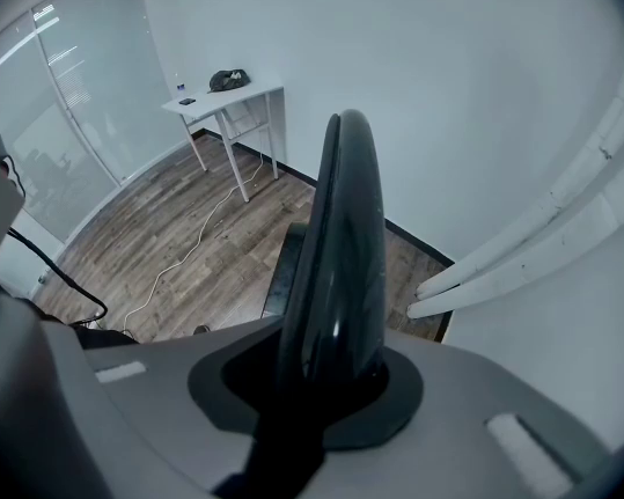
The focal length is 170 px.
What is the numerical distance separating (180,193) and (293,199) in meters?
1.16

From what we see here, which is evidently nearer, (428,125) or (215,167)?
(428,125)

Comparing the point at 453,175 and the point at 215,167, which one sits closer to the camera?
the point at 453,175

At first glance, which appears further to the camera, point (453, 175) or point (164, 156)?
point (164, 156)

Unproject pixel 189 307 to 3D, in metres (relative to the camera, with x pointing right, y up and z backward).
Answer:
(-0.779, -0.384, -0.974)

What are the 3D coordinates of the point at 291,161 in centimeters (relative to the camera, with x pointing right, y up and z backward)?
(-18.0, 74.6, -136.8)

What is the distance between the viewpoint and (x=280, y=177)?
1.50m

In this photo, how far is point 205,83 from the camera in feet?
3.77

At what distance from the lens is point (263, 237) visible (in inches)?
47.57

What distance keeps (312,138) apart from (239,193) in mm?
781

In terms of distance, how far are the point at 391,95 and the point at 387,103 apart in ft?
0.16

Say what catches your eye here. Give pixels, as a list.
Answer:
- glass wall (73, 110)
- seat (283, 274)

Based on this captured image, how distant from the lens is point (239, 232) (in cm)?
123.1

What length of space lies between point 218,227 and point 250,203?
0.33 m

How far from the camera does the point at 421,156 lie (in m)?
0.73

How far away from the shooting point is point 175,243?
118.2 cm

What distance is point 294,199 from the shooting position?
1377mm

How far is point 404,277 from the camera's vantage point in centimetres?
109.0
